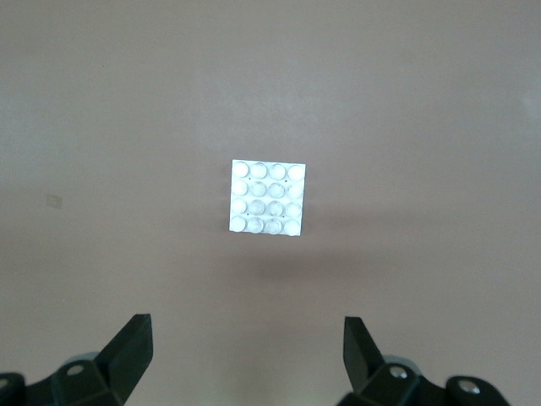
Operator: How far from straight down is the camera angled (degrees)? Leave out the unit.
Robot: 8
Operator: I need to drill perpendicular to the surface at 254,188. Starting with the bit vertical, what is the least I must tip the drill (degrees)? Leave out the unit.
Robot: 3
